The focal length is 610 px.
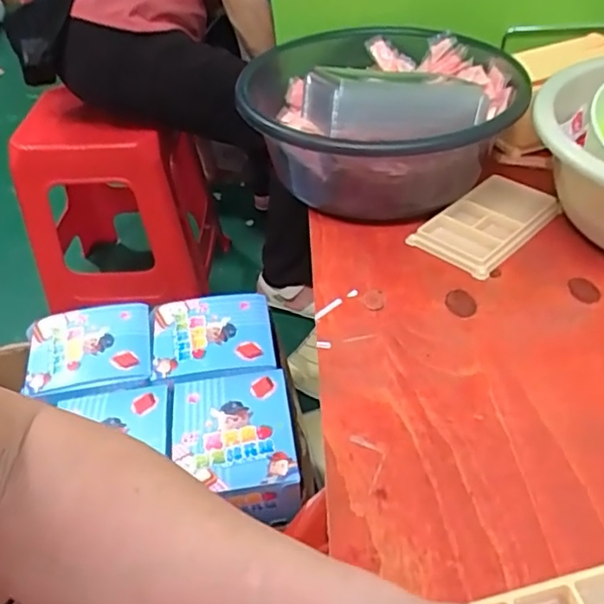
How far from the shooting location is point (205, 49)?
1019 mm

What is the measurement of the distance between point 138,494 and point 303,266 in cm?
106.4

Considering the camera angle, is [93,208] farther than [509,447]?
Yes

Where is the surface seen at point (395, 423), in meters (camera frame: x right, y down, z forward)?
(0.062, 0.081, 0.405)

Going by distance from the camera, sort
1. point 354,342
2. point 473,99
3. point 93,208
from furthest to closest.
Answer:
point 93,208
point 473,99
point 354,342

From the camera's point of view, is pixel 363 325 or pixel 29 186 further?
pixel 29 186

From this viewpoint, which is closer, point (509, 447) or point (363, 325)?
point (509, 447)

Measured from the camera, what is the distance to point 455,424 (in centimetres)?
40.0

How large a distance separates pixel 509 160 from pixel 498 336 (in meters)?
0.269

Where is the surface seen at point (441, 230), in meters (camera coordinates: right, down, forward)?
(0.125, -0.064, 0.546)

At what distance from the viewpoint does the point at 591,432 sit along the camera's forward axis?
0.387 meters

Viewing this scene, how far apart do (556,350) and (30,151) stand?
1.046 meters

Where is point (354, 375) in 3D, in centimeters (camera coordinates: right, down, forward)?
(3.7, 5.2, 43.6)

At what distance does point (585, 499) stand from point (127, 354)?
24.37 inches

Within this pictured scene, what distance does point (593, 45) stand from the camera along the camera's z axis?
691 mm

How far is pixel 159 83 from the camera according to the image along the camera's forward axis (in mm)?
1137

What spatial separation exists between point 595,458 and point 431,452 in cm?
10.0

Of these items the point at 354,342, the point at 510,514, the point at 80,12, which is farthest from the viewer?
the point at 80,12

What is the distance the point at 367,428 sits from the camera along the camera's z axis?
0.402 meters

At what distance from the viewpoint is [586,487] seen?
361 millimetres

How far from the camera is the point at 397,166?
503 millimetres

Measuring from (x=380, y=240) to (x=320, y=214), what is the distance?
0.208ft

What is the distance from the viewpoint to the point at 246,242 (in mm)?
1689
